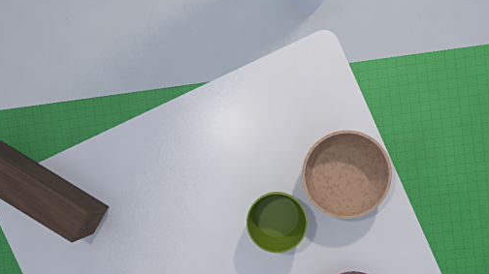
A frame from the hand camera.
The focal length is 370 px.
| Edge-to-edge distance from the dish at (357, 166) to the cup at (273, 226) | 9 millimeters |
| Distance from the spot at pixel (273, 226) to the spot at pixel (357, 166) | 110 millimeters |
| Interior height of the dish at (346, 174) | 32 millimeters |
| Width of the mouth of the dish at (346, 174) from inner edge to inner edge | 81 millimeters |
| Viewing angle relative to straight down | 6° |
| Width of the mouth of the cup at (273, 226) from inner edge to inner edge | 56 millimeters |
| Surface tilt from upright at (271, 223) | 90° |
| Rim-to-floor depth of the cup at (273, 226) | 39 millimeters |
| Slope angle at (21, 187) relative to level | 0° |
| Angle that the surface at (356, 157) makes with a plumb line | 89° |
